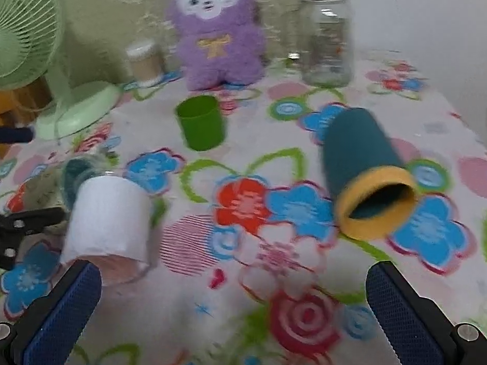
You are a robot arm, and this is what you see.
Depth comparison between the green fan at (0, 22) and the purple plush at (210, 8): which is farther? The purple plush.
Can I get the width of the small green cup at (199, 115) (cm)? Around 5 cm.
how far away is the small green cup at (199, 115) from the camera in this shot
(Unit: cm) Around 37 cm.
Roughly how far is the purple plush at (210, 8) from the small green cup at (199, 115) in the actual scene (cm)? Around 18 cm.
